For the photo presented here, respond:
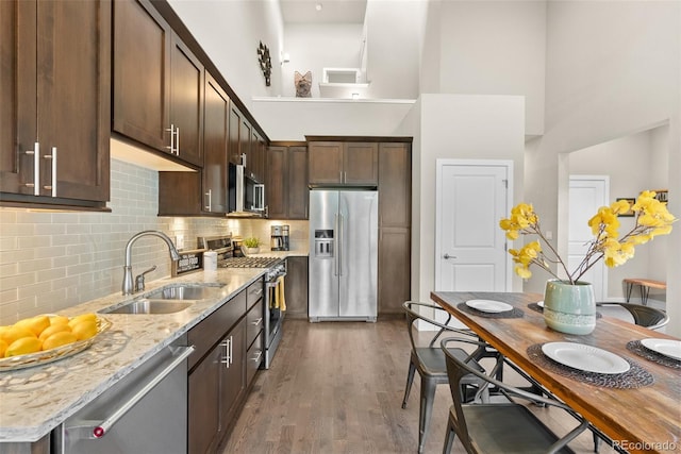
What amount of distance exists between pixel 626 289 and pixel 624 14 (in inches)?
171

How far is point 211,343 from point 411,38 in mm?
6288

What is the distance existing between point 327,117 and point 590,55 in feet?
12.6

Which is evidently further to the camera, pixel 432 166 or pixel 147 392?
pixel 432 166

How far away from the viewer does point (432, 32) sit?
5188mm

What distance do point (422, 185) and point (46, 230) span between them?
362cm

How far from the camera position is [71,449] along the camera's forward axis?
0.79 m

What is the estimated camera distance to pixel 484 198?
13.4ft

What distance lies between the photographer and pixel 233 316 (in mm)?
2055

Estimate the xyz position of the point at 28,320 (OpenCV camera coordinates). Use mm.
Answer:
(-1034, 310, 1052)

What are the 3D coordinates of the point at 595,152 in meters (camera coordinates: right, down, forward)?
(4.48, -1.31, 5.58)

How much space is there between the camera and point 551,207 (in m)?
5.03

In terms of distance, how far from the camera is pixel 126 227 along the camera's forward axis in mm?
2055

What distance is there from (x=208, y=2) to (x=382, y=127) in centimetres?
313

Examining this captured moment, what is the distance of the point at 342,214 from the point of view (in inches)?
171

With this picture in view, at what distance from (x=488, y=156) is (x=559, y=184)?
1.66 metres

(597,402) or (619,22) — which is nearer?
(597,402)

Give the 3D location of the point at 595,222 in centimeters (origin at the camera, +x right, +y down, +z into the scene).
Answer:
(113, -2, 141)

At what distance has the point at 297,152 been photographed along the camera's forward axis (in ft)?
15.9

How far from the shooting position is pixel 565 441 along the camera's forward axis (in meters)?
1.06

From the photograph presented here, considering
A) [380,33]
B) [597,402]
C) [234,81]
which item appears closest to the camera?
[597,402]

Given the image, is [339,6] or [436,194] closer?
[436,194]

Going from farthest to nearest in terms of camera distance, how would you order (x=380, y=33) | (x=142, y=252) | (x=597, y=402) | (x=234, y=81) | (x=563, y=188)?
(x=380, y=33)
(x=563, y=188)
(x=234, y=81)
(x=142, y=252)
(x=597, y=402)
